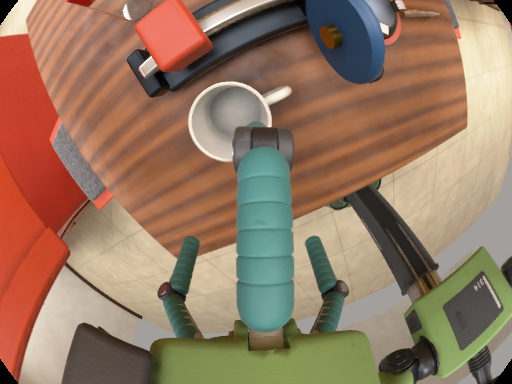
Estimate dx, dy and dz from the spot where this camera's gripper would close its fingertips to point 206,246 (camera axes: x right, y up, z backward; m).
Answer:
(-0.119, -0.118, -0.296)

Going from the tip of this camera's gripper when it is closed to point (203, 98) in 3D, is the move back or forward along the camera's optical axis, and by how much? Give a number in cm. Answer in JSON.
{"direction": "forward", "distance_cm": 5.2}

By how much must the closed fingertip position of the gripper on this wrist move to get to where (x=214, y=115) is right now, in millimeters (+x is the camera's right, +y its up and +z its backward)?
(-62, 133, -130)

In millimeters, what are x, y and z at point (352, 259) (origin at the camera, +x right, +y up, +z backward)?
(1063, -744, -1744)

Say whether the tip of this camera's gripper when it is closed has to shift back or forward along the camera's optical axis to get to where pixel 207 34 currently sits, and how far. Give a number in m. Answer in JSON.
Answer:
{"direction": "forward", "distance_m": 0.020}

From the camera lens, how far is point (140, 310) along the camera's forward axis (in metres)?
2.699

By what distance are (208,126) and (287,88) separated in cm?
12.3

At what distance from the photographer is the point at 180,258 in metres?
0.120

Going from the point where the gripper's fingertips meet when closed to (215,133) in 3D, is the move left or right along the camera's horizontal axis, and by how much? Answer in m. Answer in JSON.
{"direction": "left", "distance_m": 0.058}

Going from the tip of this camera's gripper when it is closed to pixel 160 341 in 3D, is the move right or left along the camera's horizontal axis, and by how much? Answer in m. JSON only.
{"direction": "left", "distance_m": 0.025}

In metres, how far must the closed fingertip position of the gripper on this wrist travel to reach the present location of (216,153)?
0.111

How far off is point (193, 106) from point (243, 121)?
10.9 cm

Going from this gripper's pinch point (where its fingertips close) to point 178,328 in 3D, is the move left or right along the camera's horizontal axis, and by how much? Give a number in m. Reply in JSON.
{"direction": "left", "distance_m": 0.039}

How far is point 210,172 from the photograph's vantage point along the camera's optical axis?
1.049 feet

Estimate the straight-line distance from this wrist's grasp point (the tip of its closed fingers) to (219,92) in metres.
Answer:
0.204

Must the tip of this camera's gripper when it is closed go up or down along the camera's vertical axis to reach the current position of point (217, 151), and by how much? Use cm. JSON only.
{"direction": "up", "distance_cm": 6.5}

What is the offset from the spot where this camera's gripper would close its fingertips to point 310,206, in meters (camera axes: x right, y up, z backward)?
(0.114, -0.014, -0.238)

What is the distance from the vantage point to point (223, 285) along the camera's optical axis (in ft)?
6.232

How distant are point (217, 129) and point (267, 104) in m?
0.114

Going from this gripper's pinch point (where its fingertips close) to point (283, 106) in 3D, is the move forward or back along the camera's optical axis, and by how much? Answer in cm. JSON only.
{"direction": "forward", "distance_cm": 13.1}
